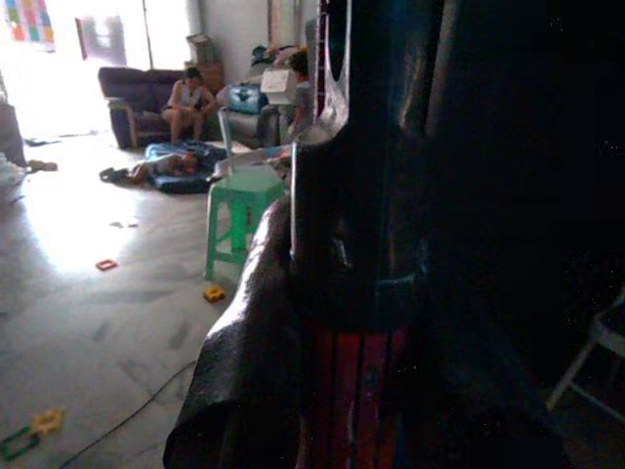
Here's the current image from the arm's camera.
Estimate how far from the lens the red handle near (356, 405) is. Report lengths in millimetres. Roughly 70 mm
The spot at pixel (71, 419) nearer to the lens than the spot at pixel (362, 337)? (Y/N) N
Which of the spot at pixel (373, 418) and the spot at pixel (580, 91) is at the greater distance from the camera? The spot at pixel (580, 91)
Need depth of the spot at pixel (313, 306) from the camera. Report lengths in millimetres. Roughly 65 mm
How much distance lies between the red handle near (356, 405) and the spot at pixel (71, 419), point to point, in millimetres? Roughly 1253 mm
